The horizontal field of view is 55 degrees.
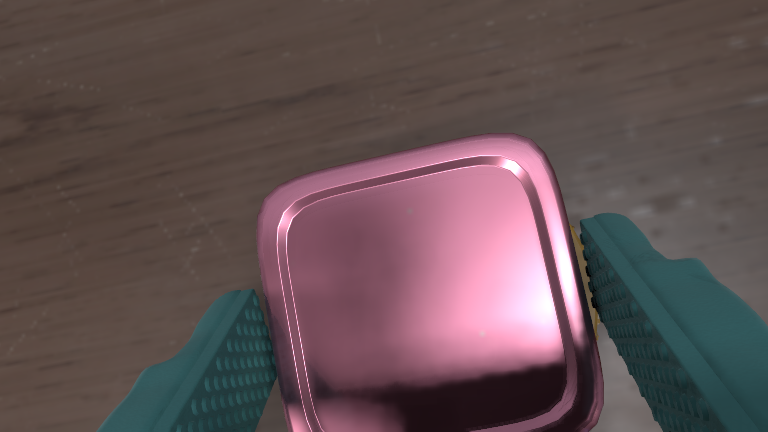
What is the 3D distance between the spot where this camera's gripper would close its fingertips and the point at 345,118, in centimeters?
8.7

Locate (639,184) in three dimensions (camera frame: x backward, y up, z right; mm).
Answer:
(-232, 10, 81)

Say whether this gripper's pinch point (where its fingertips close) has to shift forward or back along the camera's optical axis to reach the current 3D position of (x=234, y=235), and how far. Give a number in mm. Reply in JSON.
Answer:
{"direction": "forward", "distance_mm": 65}

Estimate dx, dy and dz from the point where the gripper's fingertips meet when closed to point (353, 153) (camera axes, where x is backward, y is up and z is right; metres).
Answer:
(-0.062, 0.042, -0.020)

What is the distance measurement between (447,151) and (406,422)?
0.065m

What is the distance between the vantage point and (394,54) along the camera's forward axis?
249 mm

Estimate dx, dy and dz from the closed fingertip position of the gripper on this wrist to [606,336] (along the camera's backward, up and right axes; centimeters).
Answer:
(-4.3, -1.7, 5.9)

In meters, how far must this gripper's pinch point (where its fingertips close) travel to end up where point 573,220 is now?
0.073

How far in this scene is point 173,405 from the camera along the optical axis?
0.132 metres

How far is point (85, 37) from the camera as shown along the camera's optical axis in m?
0.266

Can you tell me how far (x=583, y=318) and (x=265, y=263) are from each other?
7.8cm

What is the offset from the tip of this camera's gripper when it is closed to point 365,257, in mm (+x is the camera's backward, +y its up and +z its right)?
(5, 10, -14)

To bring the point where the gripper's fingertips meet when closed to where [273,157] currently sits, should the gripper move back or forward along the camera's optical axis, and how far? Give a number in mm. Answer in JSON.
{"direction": "forward", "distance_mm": 66}

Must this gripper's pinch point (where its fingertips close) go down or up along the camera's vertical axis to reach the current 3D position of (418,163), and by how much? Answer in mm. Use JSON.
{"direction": "up", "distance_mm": 33}

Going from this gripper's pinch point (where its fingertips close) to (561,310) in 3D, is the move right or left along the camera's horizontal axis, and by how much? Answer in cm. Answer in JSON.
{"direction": "right", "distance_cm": 3.1}

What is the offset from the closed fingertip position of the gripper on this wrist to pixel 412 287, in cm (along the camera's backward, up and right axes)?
(0.8, 0.3, -0.3)

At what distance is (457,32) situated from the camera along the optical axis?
0.247 metres

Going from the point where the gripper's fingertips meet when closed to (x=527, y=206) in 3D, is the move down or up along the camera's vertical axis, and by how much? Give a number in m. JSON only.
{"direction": "up", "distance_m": 0.023}

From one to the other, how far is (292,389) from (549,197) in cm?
7.7

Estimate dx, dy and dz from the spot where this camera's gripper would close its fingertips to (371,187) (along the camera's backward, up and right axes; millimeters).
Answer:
(3, 28, -13)
